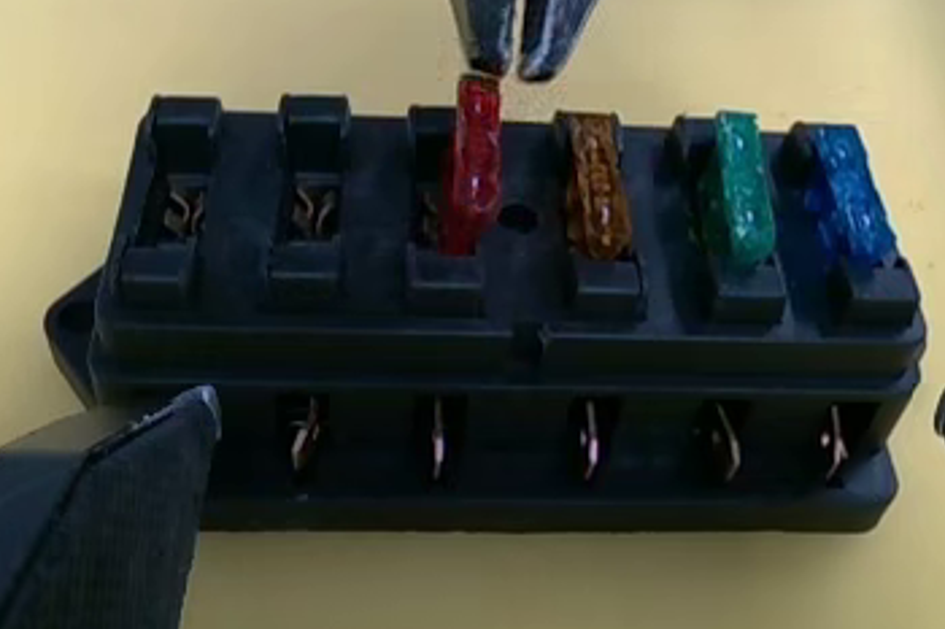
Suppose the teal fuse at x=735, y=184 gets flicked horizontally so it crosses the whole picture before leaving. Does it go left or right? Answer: Left.
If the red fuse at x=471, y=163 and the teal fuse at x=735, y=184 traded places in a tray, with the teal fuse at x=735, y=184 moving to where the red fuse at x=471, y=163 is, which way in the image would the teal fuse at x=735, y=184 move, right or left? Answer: Left.
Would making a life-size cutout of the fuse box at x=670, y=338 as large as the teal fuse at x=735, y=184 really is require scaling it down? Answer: Yes.
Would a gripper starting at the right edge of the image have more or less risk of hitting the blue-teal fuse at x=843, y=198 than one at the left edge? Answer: More.
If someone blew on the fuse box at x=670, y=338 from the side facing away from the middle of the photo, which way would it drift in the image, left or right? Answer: Left.
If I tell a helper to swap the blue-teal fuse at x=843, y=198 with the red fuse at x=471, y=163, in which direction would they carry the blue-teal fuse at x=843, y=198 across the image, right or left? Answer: Left.
